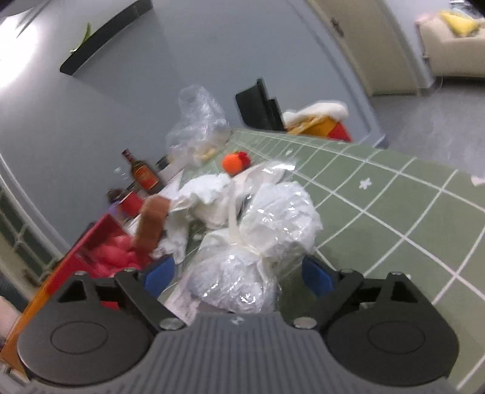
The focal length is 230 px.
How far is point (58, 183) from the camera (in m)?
0.986
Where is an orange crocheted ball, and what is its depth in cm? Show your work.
Position in the image: (233, 166)
Endpoints: (224, 169), (240, 159)
Apparent size = √((240 − 224)² + (169 − 159)²) = 19 px
Real size ≈ 3.7 cm
Depth = focal length × real size ÷ apparent size = 230 × 3.7 ÷ 19 = 44.8 cm
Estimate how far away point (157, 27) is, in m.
0.861
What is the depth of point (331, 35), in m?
1.846
